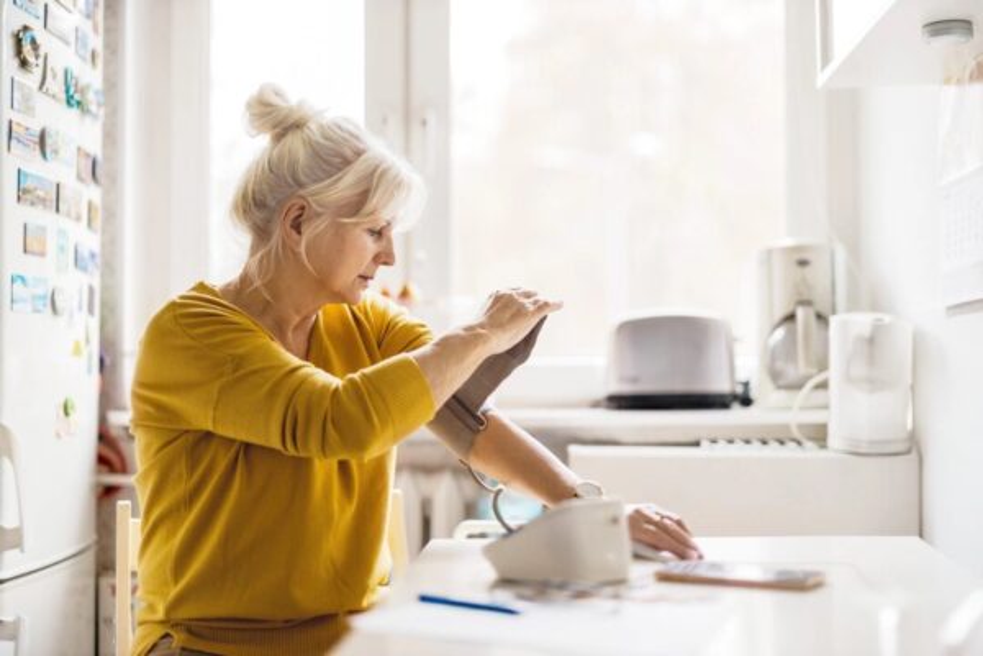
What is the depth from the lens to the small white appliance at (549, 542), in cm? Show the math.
Edge pixels: (483, 549), (631, 549)
True size across the view: about 13.9 cm
Apparent size = 631 - 483 = 148 px
Focal length: about 1120 px
Depth = focal length * true size / apparent size = 1120 * 13.9 / 148 = 105.2 cm
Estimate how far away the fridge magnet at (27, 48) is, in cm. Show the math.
Edge pixels: (24, 24), (30, 72)
True size across the view: about 8.4 cm
Apparent size = sqrt((30 - 24)^2 + (72 - 24)^2) = 48 px
Depth = focal length * true size / apparent size = 1120 * 8.4 / 48 = 196.0 cm
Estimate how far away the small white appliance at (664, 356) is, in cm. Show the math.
Edge pixels: (609, 363), (734, 363)
True size across the view: about 25.7 cm
Apparent size = 734 - 609 = 125 px
Depth = focal length * true size / apparent size = 1120 * 25.7 / 125 = 230.3 cm
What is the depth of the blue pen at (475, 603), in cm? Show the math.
Edge pixels: (417, 596), (520, 610)
True size across the view: about 8.9 cm
Apparent size = sqrt((520 - 417)^2 + (610 - 596)^2) = 104 px
Depth = focal length * true size / apparent size = 1120 * 8.9 / 104 = 95.8 cm
